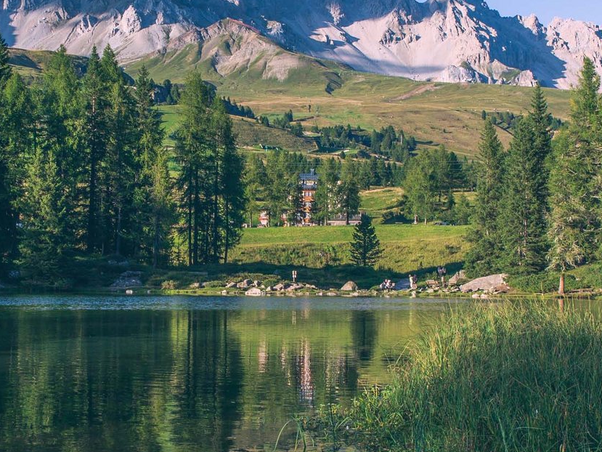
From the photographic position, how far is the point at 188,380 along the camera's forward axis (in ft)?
86.0

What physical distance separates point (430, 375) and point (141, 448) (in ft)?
20.7

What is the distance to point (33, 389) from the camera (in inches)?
924

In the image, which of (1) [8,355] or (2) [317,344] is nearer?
(1) [8,355]

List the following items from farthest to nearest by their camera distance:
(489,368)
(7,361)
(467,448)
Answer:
1. (7,361)
2. (489,368)
3. (467,448)

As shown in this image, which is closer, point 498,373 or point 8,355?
point 498,373

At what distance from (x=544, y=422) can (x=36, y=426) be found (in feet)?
35.5

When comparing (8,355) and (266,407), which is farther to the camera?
(8,355)

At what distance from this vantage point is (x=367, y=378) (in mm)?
26503

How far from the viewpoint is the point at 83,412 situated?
2019 centimetres

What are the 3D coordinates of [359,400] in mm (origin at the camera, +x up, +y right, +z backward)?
(-4172, 1363, -20092)

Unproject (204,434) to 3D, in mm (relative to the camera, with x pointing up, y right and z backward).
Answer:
(-4592, -2140, -18191)

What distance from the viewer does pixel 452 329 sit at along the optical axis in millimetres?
22336

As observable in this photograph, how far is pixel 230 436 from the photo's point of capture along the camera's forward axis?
713 inches

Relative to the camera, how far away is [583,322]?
2122 centimetres

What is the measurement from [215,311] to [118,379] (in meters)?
32.7

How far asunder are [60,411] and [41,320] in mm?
27659

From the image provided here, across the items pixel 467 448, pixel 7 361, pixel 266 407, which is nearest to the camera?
pixel 467 448

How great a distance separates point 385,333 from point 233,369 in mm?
15584

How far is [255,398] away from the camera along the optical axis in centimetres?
2308

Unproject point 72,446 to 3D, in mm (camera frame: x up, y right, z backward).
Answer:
(-4500, -4650, -16537)

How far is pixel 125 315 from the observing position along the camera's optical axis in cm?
5273

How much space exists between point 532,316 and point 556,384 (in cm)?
535
